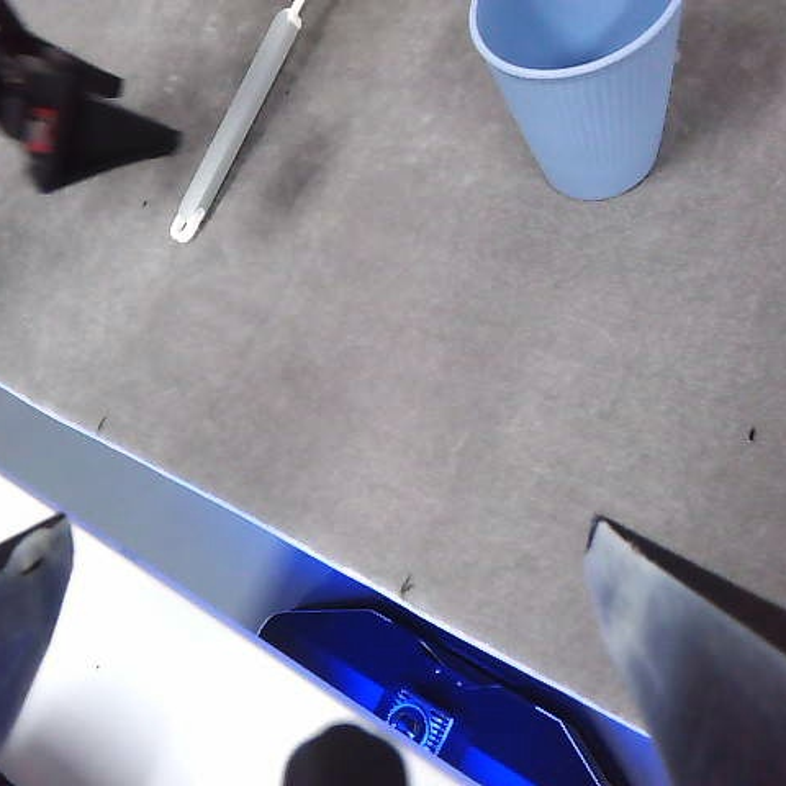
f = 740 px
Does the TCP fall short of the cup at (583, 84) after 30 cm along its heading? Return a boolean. False
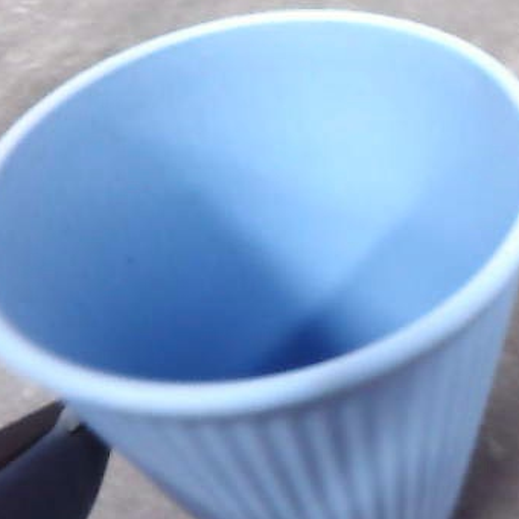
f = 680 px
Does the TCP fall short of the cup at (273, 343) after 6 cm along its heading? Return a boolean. False
